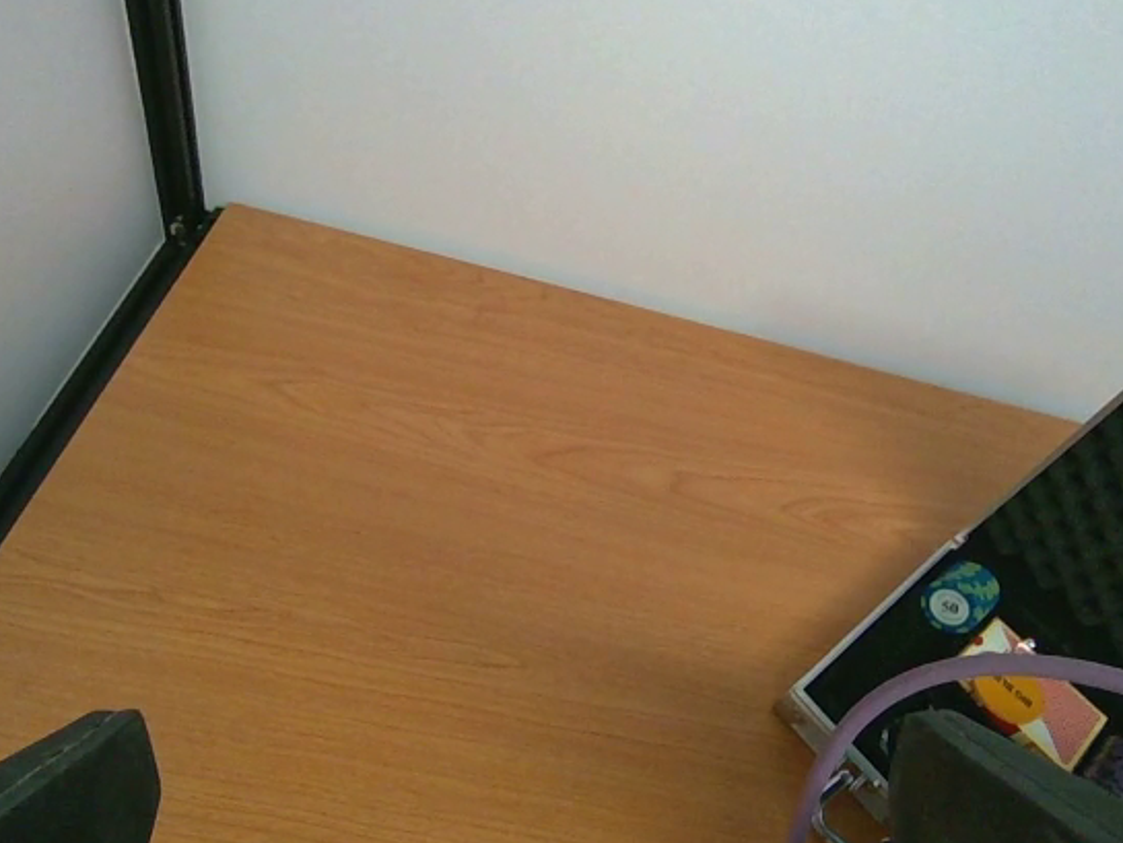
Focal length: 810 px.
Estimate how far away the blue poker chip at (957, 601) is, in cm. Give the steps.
True size ≈ 5.6 cm
Opposite edges: (934, 625), (988, 571)
Size in the image = √((988 - 934)² + (625 - 571)²) = 76 px
Depth = focal length × true size / size in the image = 810 × 5.6 / 76 = 59.7 cm
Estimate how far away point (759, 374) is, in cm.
71.8
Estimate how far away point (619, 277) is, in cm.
72.7
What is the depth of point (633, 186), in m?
0.660
